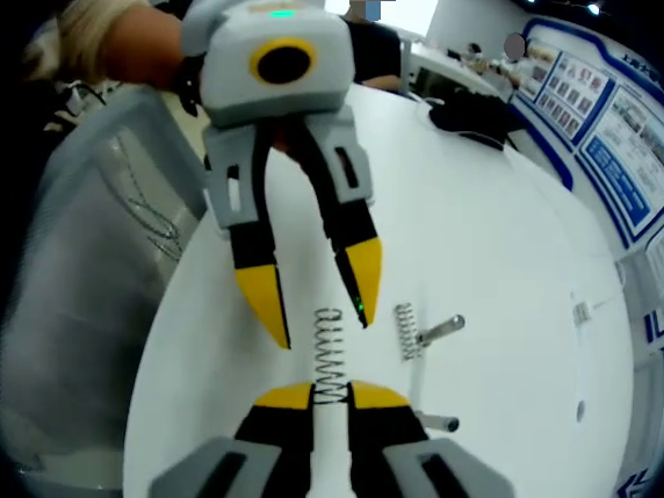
Tell me: the spot at pixel (419, 345) or the spot at pixel (527, 271), which is nearer the camera? the spot at pixel (419, 345)
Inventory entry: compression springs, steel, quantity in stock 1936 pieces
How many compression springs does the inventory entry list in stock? The entry lists 1936 pieces in stock.
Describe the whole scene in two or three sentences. Two grippers with yellow-tipped jaws are working over a white table with metal coils and short metal rods on it. A grey bin stands at the left, and display boards with blue trim line the wall at the right. Part of a person in dark clothing can be seen in the background.
From where the camera stands, is the spot at pixel (339, 160) or the spot at pixel (447, 171) closer? the spot at pixel (339, 160)
I need to know if the sprung pin @ (445, 324) is closer than 9 centimeters to the camera. (yes/no) no
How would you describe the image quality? Bright, slightly blurry, with wide-angle distortion
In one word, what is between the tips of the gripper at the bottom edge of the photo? Spring
